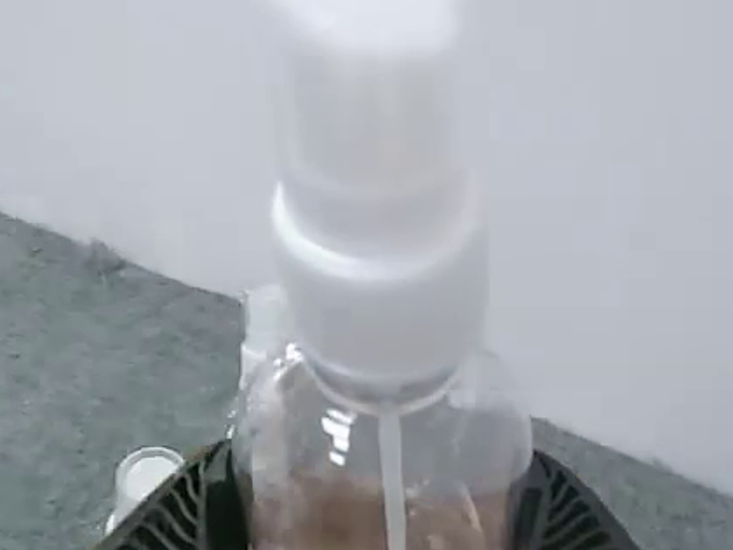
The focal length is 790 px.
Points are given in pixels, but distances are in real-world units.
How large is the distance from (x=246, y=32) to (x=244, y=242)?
0.148m

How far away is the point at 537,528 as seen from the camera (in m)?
0.104

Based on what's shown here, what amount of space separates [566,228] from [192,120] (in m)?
0.249

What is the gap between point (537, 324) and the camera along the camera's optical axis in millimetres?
476

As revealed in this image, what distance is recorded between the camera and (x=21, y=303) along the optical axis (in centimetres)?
49.6

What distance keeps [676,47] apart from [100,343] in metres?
0.347

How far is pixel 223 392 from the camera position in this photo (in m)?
0.441

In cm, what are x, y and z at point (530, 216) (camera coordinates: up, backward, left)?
(3.3, -44.2, -9.1)

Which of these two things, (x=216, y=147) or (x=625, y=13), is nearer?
(x=625, y=13)

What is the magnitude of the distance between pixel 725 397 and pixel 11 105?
51.8 centimetres

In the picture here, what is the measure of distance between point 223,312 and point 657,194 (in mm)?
270

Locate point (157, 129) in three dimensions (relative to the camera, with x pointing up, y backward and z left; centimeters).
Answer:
(9.8, -53.6, 14.0)

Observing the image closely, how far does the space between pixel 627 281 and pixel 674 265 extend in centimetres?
2.7

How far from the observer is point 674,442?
46.2 cm

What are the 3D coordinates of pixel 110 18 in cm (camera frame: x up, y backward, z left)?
(16.2, -50.8, 16.2)

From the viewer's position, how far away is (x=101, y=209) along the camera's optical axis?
596 mm

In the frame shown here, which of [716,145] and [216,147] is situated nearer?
[716,145]

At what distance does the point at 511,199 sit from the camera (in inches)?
17.37

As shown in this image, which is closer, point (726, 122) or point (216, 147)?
point (726, 122)

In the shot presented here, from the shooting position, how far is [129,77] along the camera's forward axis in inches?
20.66

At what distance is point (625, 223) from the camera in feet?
1.375
